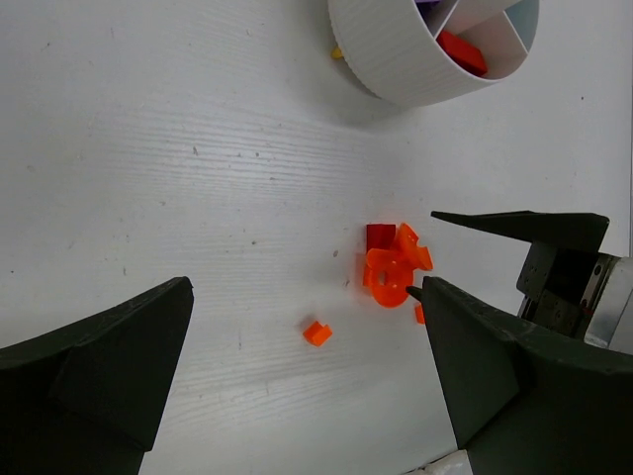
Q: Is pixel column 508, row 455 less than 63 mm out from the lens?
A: No.
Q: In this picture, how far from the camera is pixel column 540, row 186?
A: 47.0 cm or so.
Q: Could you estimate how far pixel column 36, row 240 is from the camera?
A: Somewhere near 20.9 cm.
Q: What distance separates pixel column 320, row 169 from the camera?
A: About 30.4 cm.
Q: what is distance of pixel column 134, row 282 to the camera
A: Depth: 23.5 cm.
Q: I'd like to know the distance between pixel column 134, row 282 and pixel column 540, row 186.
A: Best guess: 46.0 cm.
